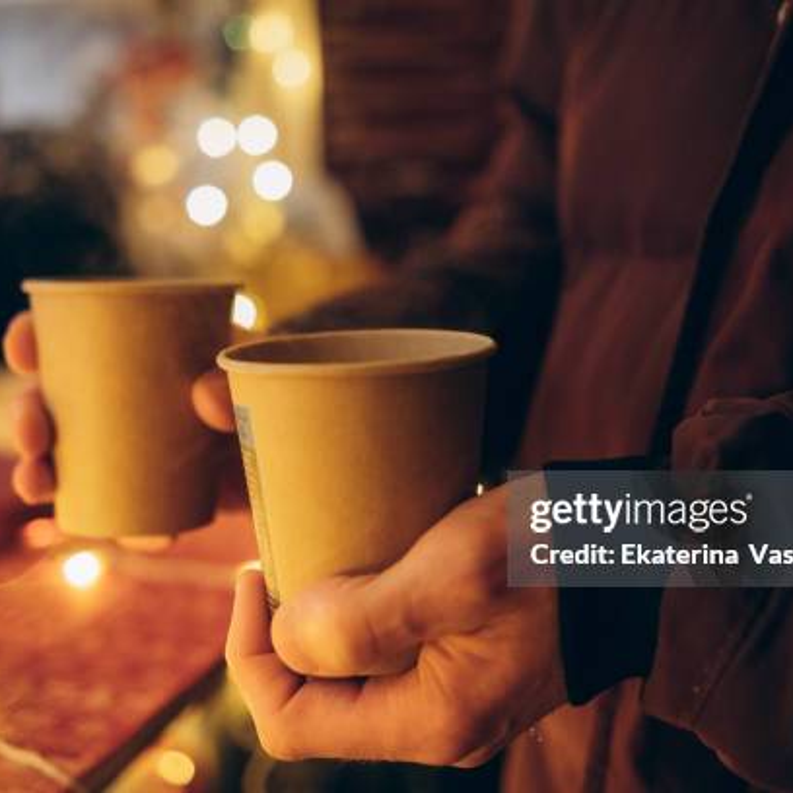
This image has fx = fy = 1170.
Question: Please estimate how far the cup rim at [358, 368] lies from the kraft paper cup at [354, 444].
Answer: about 2.5 centimetres

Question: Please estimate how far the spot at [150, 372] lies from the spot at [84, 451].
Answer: about 4.5 centimetres

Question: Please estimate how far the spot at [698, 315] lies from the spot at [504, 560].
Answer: about 14.9 centimetres

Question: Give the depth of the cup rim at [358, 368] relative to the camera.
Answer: about 31.9 centimetres

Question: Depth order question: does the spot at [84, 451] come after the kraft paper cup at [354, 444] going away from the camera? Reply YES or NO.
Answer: YES

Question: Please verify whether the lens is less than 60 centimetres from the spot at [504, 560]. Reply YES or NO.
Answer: YES

